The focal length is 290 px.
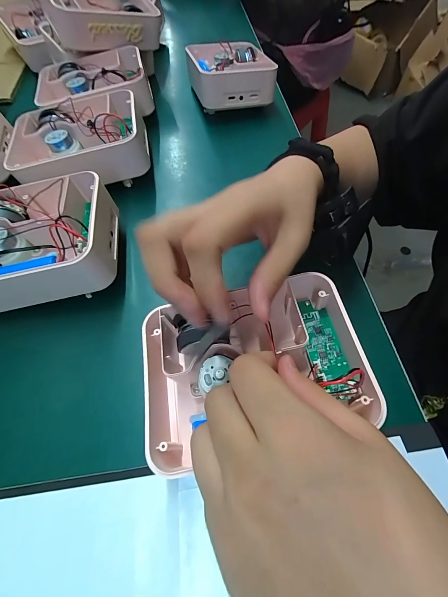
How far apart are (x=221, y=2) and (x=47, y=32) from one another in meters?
0.468

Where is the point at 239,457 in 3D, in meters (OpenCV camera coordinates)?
(0.006, 0.055, 0.101)

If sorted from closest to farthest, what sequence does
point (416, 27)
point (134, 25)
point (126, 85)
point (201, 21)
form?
1. point (126, 85)
2. point (134, 25)
3. point (201, 21)
4. point (416, 27)

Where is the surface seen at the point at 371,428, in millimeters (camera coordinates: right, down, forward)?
(59, 51, 113)

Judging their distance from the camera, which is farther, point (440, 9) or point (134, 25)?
point (440, 9)

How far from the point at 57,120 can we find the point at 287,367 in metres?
0.328

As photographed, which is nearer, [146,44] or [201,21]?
[146,44]

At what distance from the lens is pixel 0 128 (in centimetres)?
30.1

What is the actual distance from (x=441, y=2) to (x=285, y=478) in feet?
7.717

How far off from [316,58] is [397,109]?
57.2 centimetres

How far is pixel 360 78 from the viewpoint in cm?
144.9

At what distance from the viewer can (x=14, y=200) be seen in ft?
0.807

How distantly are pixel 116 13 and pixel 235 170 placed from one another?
228 mm

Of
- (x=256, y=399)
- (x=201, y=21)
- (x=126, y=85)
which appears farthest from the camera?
(x=201, y=21)

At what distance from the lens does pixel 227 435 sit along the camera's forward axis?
0.110 metres

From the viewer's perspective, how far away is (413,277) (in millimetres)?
1072

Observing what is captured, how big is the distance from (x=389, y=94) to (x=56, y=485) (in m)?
2.174

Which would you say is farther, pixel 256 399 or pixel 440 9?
pixel 440 9

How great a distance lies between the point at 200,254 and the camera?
0.125 meters

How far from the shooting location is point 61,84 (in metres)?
0.340

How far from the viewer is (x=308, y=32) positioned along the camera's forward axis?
2.085 ft

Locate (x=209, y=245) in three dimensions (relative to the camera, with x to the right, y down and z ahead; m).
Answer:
(-0.006, -0.024, 0.125)

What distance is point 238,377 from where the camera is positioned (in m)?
0.119
